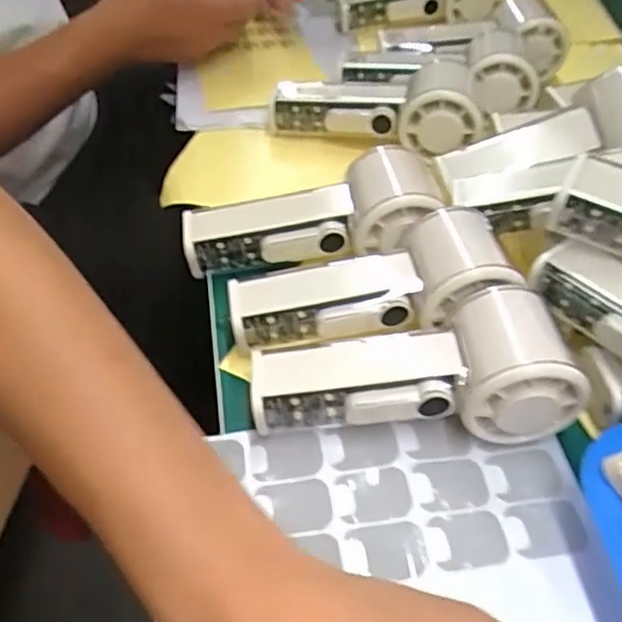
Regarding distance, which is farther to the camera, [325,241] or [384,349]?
[325,241]

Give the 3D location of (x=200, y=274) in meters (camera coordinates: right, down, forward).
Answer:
(-0.066, -0.022, 0.384)

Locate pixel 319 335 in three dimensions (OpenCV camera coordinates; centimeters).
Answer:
(0.4, 1.3, 33.6)

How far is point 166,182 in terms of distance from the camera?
0.462 meters

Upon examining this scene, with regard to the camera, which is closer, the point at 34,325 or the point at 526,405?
the point at 34,325

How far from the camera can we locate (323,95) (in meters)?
0.468

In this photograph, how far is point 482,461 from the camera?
0.306 m

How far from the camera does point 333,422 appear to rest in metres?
0.310

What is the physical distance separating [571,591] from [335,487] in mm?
109

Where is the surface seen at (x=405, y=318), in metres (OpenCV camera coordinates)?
(0.049, 0.004, 0.336)

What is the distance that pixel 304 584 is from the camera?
19.2 cm

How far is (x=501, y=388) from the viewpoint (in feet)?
0.910

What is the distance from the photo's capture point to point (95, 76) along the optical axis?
51.2cm

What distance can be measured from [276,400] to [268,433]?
21mm

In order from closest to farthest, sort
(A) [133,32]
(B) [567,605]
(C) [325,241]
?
(B) [567,605] → (C) [325,241] → (A) [133,32]

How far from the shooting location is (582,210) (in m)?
0.309

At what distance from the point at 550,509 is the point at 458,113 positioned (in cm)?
26.3

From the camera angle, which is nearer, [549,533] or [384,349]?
[549,533]

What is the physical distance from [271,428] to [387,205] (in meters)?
0.135

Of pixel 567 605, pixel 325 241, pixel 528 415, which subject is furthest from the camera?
pixel 325 241

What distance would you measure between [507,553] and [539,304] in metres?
0.117

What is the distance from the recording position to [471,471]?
0.301 metres

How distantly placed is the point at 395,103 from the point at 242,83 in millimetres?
181
